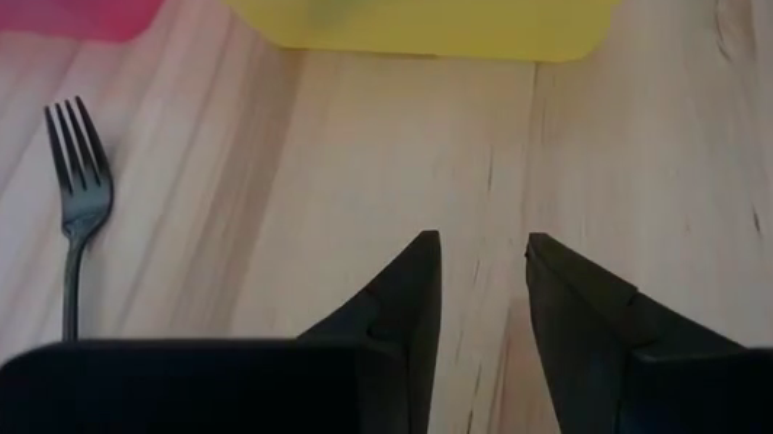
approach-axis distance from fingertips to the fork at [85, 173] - 115 mm.
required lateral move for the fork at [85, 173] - Left.
